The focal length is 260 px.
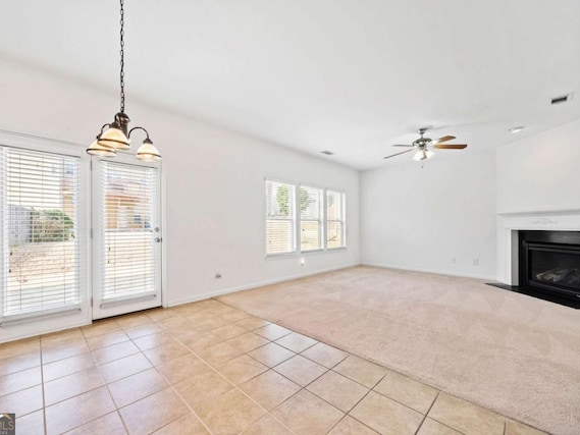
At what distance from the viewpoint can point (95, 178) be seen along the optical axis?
3.02m

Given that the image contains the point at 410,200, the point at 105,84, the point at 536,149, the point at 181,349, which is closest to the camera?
the point at 181,349

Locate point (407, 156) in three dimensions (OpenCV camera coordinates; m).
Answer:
(2.70, -1.43, 6.17)

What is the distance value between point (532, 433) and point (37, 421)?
2.95 meters

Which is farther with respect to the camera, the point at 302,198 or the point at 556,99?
the point at 302,198

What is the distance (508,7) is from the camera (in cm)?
205

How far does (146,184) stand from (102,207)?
2.01 feet

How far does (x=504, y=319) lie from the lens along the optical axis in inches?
134

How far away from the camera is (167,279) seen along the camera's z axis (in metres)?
3.62

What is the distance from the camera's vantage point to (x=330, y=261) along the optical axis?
6688 mm

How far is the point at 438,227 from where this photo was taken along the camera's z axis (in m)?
6.40

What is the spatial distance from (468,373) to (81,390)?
9.73ft

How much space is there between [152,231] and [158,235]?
0.33 ft

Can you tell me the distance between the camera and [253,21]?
2.10m

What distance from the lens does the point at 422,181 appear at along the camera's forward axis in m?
6.66

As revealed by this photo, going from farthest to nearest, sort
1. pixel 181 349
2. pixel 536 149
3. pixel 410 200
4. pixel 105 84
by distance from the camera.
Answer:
1. pixel 410 200
2. pixel 536 149
3. pixel 105 84
4. pixel 181 349

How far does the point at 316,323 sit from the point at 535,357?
79.2 inches

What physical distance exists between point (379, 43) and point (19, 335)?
4603 millimetres

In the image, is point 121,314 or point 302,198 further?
point 302,198

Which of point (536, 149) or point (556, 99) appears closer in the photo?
point (556, 99)

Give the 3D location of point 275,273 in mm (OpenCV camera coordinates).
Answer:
(-317, 1142, 5257)

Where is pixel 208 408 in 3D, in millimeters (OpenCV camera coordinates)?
(-546, 1257, 1673)

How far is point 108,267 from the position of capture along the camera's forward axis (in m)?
3.13
